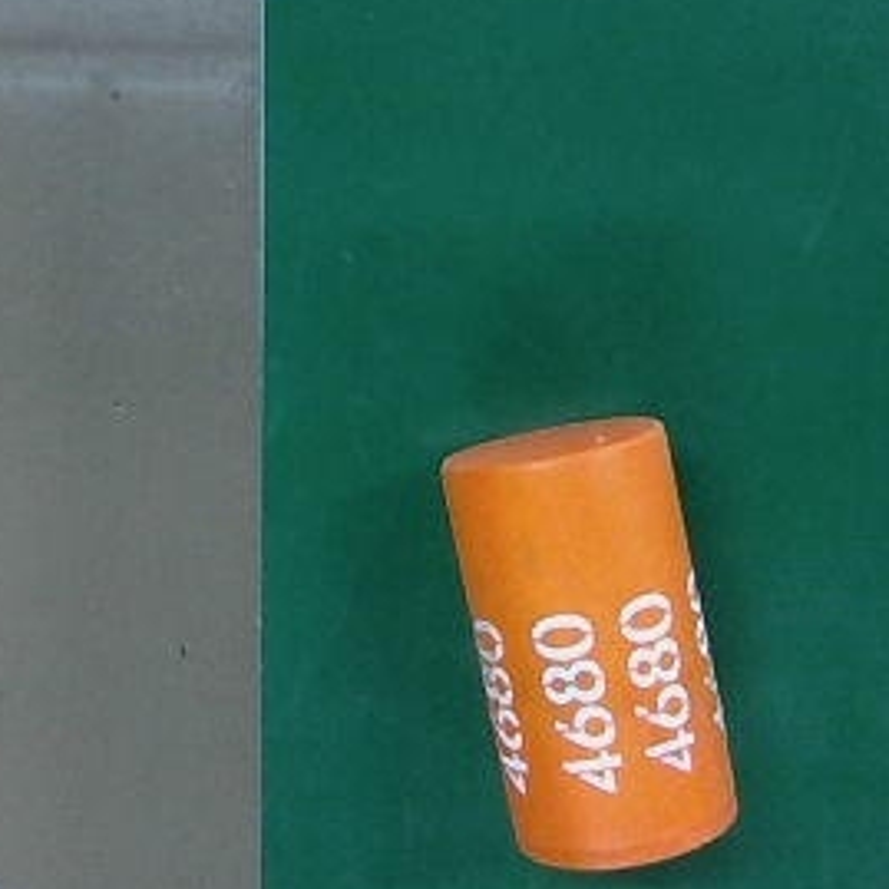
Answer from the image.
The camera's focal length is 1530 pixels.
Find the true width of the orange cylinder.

To fit around the orange cylinder, the fingers should spread 5 cm.

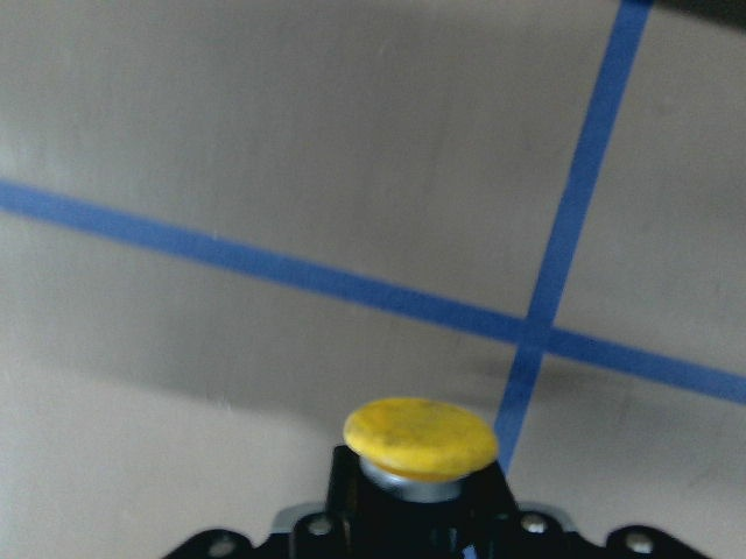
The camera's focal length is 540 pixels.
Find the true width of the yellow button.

To fit around the yellow button, the fingers should spread 4 cm.

